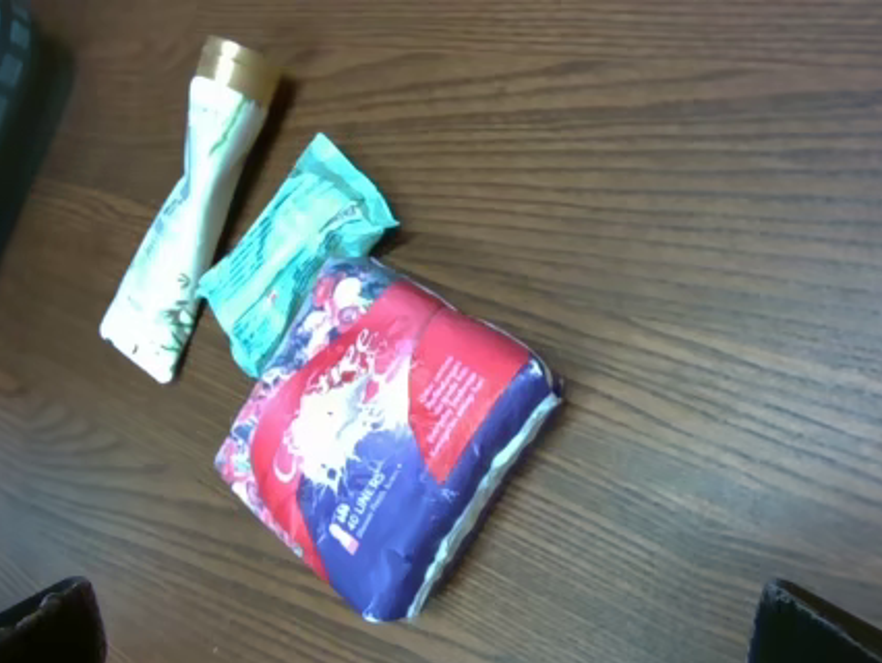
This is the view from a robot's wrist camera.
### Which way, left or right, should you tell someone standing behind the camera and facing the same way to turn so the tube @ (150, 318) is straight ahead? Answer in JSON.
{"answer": "left"}

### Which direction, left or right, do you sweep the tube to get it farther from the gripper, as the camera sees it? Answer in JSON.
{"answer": "left"}

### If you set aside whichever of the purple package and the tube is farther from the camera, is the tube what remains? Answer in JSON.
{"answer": "no"}

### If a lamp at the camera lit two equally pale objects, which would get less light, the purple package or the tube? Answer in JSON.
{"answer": "the tube"}

